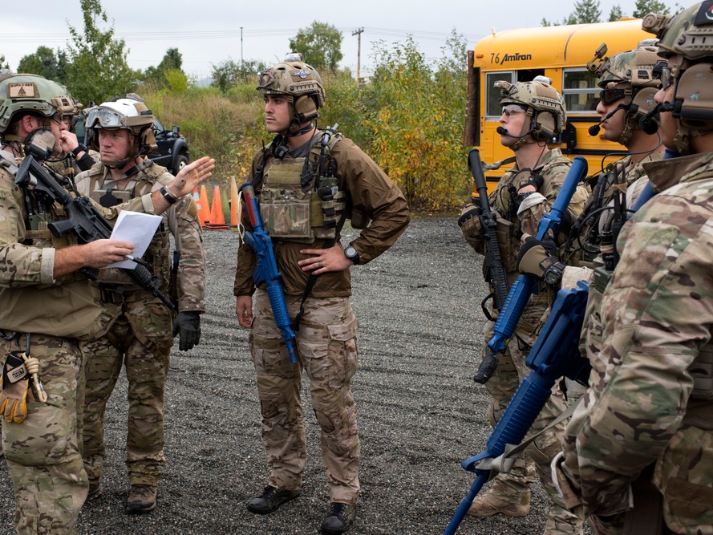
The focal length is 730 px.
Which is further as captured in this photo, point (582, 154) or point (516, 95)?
point (582, 154)

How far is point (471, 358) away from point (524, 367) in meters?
2.60

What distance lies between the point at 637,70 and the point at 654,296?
2.08 meters

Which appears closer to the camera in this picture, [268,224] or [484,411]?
[268,224]

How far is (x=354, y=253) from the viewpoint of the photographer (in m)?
4.01

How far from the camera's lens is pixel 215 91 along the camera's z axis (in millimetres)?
30420

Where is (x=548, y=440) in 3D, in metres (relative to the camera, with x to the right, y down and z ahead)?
(0.95, 0.85, 3.60)

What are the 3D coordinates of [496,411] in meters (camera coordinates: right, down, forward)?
(0.79, 0.81, 4.11)

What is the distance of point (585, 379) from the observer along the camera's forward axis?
7.87ft

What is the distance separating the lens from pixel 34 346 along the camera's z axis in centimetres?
318

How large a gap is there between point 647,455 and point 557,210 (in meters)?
1.77

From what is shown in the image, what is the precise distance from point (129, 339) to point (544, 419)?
231cm

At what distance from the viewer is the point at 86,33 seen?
18.6 metres

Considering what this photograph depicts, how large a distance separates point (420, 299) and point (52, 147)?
5.59m

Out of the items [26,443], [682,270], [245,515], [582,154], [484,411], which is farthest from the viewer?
[582,154]

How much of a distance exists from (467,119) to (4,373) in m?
10.3

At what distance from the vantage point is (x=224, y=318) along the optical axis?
7673 millimetres

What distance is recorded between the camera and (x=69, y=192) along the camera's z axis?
341cm

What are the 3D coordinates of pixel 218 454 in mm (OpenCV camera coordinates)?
(-888, 1203, 4649)

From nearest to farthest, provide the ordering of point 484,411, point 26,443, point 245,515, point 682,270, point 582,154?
point 682,270
point 26,443
point 245,515
point 484,411
point 582,154

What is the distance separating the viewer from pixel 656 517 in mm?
2013

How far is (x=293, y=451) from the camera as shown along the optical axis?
4.13m

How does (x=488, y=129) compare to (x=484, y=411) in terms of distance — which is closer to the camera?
(x=484, y=411)
